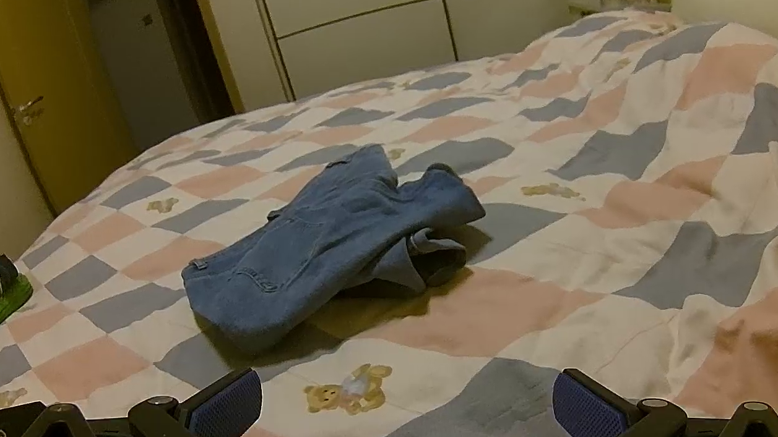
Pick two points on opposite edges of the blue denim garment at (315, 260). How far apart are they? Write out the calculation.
True span ≈ 29.4 cm
Endpoints: (206, 319), (463, 182)
Span in pixels = sqrt((463 - 206)^2 + (319 - 182)^2) = 291 px
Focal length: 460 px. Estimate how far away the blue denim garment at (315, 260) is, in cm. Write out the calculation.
Depth = focal length * true span / span in pixels = 460 * 29.4 / 291 = 46.5 cm
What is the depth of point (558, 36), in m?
1.075
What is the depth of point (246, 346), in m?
0.401
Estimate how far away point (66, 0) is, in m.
1.738
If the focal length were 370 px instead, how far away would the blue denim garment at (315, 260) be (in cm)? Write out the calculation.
Depth = focal length * true span / span in pixels = 370 * 29.4 / 291 = 37.4 cm
